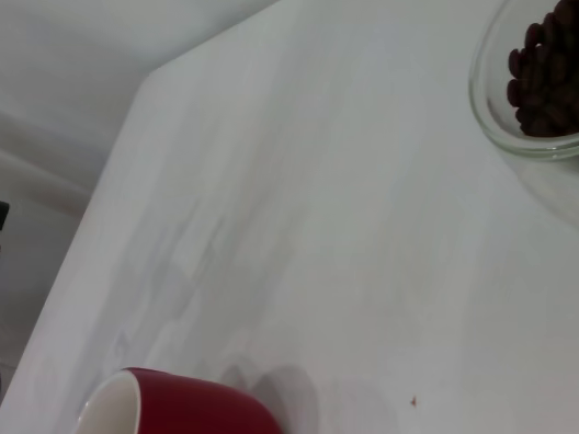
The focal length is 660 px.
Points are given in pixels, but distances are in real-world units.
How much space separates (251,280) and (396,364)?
0.152m

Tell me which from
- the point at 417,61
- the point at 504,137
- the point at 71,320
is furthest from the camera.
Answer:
the point at 71,320

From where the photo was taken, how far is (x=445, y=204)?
11.97 inches

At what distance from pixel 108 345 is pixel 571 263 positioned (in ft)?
1.422

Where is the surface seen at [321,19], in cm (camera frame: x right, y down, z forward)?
(2.4, -14.6, 49.2)

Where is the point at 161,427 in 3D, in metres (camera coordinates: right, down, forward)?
(-0.055, 0.091, 0.289)

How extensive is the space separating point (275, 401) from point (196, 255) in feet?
0.589

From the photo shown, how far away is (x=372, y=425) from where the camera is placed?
11.28 inches

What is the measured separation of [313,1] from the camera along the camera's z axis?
518 mm

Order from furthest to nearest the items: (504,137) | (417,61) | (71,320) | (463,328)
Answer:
(71,320), (417,61), (463,328), (504,137)

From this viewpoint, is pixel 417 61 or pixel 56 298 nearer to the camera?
pixel 417 61

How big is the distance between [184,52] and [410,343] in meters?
0.534

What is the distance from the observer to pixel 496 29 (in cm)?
21.0

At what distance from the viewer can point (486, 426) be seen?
9.48 inches

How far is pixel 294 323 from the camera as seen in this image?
0.363m

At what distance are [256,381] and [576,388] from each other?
0.637 feet

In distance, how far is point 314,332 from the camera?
1.136 ft

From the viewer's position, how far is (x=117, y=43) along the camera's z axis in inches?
30.13

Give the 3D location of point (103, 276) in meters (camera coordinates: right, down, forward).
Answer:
(-0.181, 0.058, 0.658)

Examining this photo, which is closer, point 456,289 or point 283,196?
point 456,289

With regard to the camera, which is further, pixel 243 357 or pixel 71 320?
pixel 71 320

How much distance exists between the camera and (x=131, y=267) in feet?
1.993

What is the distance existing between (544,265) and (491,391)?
51mm
